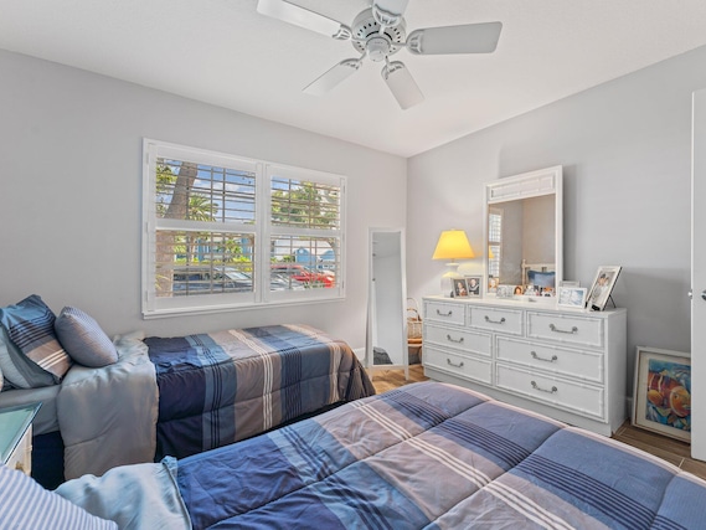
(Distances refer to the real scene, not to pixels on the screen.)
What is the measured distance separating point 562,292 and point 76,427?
3131 mm

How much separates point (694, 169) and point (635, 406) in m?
1.60

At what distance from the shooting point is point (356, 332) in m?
3.91

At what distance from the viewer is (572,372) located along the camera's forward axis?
2344 mm

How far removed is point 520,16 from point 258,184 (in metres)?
2.36

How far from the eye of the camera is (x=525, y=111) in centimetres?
301

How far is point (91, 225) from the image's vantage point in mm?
2505

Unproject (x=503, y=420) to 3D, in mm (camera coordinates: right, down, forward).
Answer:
(544, 562, 1217)

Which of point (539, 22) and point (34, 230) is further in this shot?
point (34, 230)

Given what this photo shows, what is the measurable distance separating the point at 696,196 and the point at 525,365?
1.51m

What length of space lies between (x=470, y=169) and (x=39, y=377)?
3.70 metres

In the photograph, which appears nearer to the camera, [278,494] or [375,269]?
[278,494]

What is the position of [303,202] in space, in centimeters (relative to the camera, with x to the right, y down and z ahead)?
(-51, -64, 351)

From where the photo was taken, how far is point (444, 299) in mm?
3199

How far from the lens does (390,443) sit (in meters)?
1.10

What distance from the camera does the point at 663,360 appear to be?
2275mm

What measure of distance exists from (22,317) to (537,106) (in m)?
3.86

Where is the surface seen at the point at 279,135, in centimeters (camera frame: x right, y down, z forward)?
(-72, -127, 335)

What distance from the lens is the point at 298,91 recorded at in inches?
107

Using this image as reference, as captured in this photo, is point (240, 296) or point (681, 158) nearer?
point (681, 158)

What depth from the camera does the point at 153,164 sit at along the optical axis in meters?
2.72

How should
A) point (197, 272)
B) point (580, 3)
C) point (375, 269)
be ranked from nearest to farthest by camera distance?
point (580, 3) → point (197, 272) → point (375, 269)

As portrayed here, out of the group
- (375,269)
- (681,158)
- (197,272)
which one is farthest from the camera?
(375,269)
